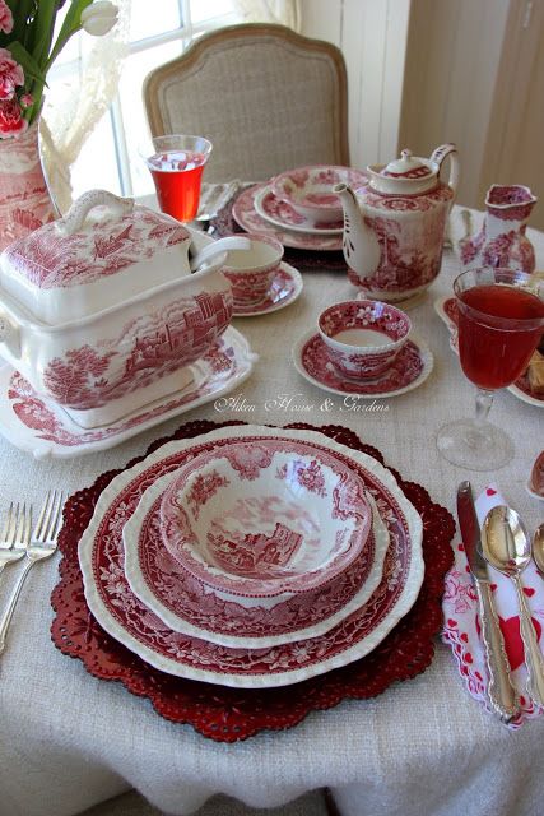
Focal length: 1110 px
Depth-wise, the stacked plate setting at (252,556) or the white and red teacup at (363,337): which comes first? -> That's the stacked plate setting.
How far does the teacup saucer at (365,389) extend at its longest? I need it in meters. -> Roughly 0.138 m at its longest.
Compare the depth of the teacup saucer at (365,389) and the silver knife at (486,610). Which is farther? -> The teacup saucer.
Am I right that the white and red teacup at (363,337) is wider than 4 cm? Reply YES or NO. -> YES.
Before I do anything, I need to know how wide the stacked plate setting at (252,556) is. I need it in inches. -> About 10.6 in across.
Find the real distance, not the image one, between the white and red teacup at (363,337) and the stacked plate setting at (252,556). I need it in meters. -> Just about 0.338 m.
